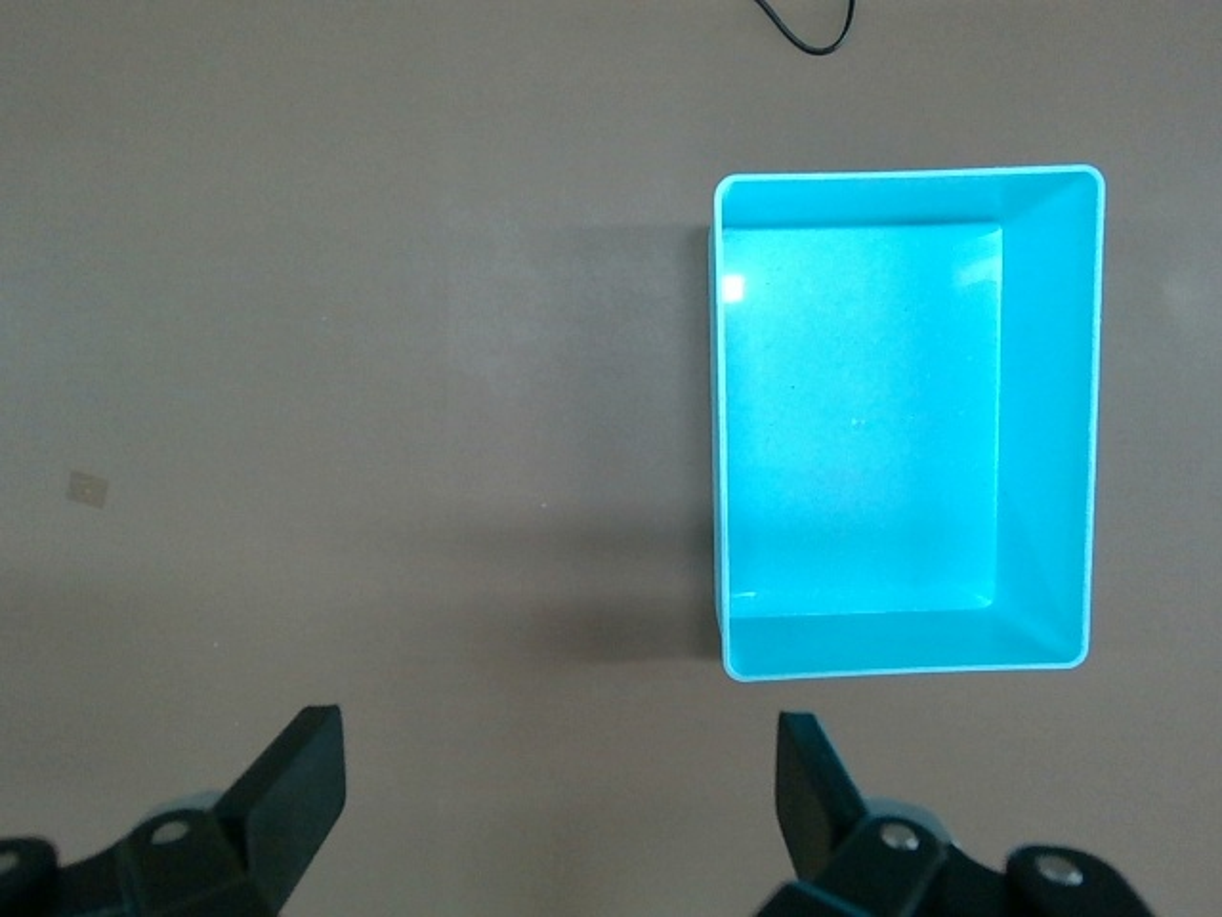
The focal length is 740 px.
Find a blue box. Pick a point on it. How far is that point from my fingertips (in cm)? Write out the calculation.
Where the fingertips would meet: at (567, 730), depth ≈ 16.4 cm
Blue box: at (905, 316), depth ≈ 55.4 cm
Forward = object depth − fingertip depth = 55.4 − 16.4 = 39.0 cm
Right of the fingertips ≈ 22.9 cm
Down from the fingertips ≈ -16.9 cm
Total distance = √(forward² + right² + down²) = √(39.0² + 22.9² + (-16.9)²) = 48.3 cm
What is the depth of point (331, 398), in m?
0.558
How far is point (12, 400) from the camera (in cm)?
55.6
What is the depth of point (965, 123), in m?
0.541
